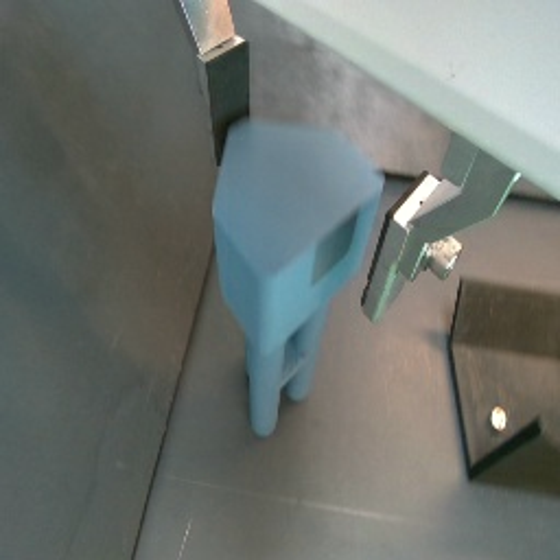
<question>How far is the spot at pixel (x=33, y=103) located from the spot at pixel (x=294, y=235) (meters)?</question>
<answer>0.187</answer>
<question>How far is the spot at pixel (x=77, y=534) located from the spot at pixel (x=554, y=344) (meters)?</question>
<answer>0.339</answer>
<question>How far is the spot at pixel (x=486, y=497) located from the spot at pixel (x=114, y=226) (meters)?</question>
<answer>0.284</answer>
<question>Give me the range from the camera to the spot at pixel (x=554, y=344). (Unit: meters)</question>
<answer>0.265</answer>
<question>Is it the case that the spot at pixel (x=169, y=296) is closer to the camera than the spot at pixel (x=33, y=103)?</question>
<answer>No.</answer>
